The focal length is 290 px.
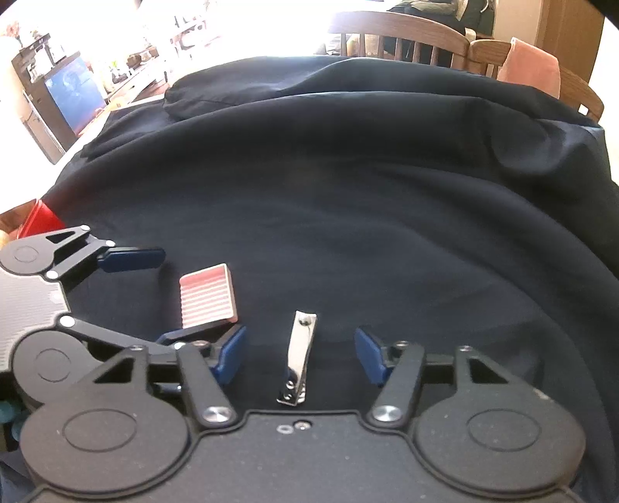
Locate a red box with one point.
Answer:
(41,223)

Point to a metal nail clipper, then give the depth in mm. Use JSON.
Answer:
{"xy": [298, 357], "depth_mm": 163}

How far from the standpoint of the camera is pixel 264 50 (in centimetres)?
249.7

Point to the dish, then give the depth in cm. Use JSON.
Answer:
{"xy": [208, 297], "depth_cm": 18.9}

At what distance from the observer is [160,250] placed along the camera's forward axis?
203 millimetres

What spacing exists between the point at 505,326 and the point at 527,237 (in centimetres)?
7.0

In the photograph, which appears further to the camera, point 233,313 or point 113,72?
point 113,72

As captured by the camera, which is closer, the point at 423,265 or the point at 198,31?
the point at 423,265

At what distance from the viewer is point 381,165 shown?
226 millimetres

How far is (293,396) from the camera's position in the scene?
0.506ft

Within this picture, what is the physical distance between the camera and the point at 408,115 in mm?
203

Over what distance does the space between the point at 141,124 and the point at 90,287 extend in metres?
0.28

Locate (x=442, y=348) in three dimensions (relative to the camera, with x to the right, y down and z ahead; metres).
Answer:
(0.082, 0.050, 0.154)

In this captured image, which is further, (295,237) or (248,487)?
(295,237)

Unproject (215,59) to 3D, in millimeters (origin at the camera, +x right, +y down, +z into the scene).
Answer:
(-1041, -2389, 2599)

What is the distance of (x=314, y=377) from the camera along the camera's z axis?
0.16m

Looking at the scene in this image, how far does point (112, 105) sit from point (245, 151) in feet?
7.69

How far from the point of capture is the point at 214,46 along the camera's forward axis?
2831 millimetres

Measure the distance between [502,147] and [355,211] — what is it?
148 millimetres

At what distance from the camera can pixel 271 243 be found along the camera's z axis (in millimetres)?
212
